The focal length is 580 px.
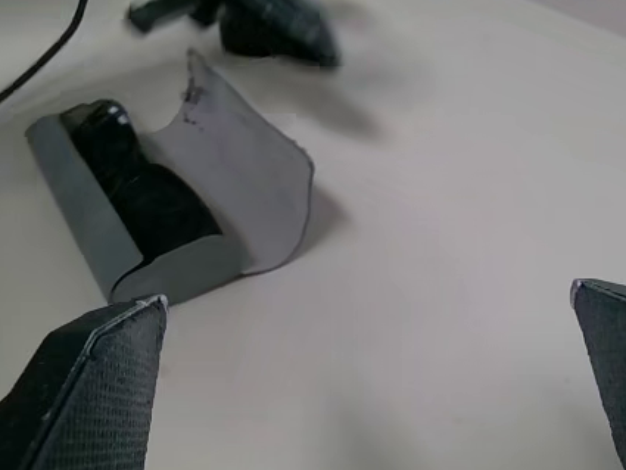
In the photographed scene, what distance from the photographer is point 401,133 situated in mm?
368

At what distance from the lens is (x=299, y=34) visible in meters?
0.34

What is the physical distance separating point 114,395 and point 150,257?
0.577ft

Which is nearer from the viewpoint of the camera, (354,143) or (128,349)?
(128,349)

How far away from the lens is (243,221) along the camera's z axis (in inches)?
11.77

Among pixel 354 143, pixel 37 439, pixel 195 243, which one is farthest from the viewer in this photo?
pixel 354 143

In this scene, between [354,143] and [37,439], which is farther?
[354,143]

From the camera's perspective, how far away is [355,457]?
0.19 metres

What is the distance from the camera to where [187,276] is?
0.26m

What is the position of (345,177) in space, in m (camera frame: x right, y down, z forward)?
(0.018, -0.032, 0.326)

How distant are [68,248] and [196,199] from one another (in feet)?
0.23

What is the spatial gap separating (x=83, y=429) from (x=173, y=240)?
0.19 metres

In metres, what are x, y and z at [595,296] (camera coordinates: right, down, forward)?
(0.046, 0.010, 0.094)

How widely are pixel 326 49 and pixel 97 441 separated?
305mm

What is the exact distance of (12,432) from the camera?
0.194 feet

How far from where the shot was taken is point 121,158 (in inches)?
11.90

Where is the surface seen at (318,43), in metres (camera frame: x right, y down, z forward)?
(0.004, -0.109, 0.338)

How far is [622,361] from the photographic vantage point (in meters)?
0.09

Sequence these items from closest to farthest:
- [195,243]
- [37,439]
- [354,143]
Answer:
1. [37,439]
2. [195,243]
3. [354,143]

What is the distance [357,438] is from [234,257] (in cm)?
10.3

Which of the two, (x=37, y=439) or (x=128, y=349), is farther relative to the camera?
(x=128, y=349)

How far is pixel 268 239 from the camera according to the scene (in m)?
0.29

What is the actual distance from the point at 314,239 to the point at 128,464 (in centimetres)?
21.2
